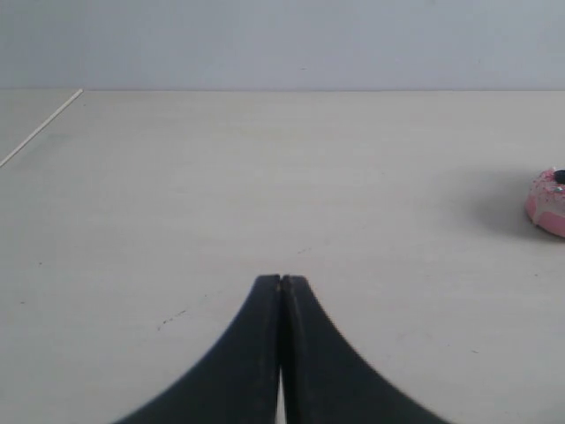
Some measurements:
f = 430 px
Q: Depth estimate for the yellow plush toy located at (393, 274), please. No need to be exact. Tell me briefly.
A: I can't answer that: there isn't a yellow plush toy in the photo.
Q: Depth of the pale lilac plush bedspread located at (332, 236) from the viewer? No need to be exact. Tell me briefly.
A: I can't tell, because I don't see any pale lilac plush bedspread.
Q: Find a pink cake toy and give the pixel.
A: (547, 200)
